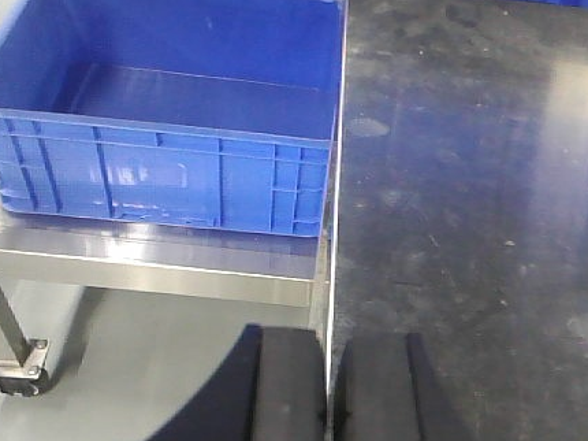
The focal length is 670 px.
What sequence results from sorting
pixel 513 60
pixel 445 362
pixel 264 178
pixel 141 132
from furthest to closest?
pixel 264 178
pixel 141 132
pixel 513 60
pixel 445 362

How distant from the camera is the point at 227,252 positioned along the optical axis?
2.794 feet

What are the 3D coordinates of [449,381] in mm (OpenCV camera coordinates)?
(70, 73, 304)

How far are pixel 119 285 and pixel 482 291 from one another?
606mm

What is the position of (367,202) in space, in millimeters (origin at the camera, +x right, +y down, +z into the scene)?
(41, -10, 374)

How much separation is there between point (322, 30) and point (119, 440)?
0.70 m

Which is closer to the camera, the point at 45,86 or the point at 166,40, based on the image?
the point at 45,86

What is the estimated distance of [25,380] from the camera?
3.479 ft

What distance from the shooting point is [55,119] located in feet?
2.45

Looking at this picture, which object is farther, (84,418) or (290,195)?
(84,418)

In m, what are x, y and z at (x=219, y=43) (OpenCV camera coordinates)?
(-0.114, -0.272, 1.047)

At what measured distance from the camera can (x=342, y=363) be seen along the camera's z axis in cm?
10.8

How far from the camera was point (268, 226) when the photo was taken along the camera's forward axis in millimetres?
877

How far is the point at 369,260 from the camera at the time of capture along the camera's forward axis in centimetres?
34.8

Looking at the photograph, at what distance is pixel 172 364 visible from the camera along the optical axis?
116.2cm

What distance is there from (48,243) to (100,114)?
9.98 inches

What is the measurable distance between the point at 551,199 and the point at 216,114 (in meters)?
0.72

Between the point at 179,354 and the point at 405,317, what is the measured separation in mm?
905

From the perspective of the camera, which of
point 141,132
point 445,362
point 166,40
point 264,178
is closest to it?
point 445,362

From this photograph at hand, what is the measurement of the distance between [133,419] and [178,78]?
1.799 feet

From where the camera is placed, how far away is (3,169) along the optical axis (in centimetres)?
81.6

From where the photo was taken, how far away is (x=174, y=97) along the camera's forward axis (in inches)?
41.49

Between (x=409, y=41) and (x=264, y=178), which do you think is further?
(x=264, y=178)
